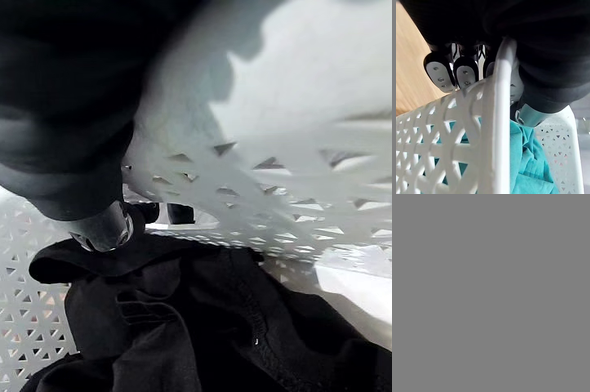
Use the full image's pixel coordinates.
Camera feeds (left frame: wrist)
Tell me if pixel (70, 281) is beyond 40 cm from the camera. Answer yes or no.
No
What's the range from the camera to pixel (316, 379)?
About 11.9 cm
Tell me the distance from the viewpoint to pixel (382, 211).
About 6.9 cm
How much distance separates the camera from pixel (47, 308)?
About 19.2 cm
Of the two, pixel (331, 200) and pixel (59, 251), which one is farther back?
Pixel (59, 251)
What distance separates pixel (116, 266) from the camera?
About 16.6 cm
